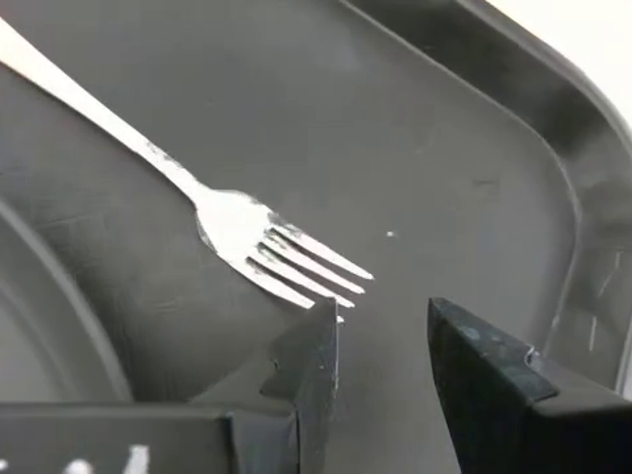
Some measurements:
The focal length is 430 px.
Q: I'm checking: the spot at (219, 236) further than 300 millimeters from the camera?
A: No
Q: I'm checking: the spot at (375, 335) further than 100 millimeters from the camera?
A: Yes
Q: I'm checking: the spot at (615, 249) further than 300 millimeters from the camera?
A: No
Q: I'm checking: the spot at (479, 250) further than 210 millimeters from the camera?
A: No
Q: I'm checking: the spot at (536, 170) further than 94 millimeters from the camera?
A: Yes
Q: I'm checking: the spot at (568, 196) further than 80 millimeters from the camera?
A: Yes
